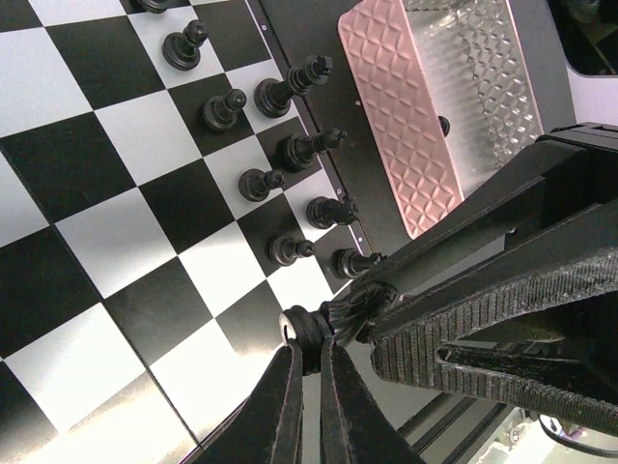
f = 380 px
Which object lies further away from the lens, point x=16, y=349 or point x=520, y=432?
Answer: point x=520, y=432
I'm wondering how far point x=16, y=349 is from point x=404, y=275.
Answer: approx. 4.9 inches
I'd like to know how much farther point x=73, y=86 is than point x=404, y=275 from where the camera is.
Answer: approx. 1.1 inches
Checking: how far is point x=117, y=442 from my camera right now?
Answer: approx. 5.4 inches
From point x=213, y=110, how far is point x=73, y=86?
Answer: approx. 2.1 inches
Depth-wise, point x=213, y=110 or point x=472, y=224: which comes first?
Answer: point x=472, y=224
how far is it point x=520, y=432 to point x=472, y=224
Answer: approx. 13.7 inches
